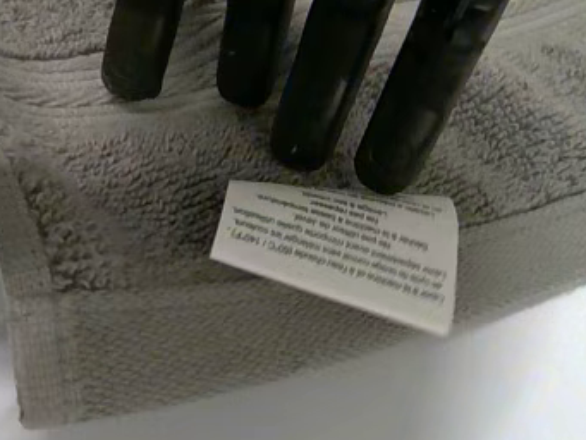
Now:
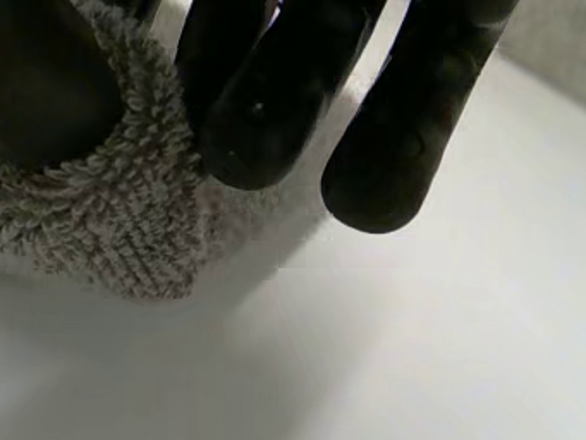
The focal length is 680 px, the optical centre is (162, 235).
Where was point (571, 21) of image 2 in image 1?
out of view
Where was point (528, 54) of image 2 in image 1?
out of view
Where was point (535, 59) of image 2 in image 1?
out of view
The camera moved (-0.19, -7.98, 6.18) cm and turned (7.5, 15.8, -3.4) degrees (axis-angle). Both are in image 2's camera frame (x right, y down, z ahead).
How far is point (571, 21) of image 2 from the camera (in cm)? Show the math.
Match in image 1: out of view, so can't triangulate
Depth: about 58.1 cm
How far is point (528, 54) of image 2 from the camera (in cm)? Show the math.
Match in image 1: out of view, so can't triangulate
Depth: about 60.9 cm
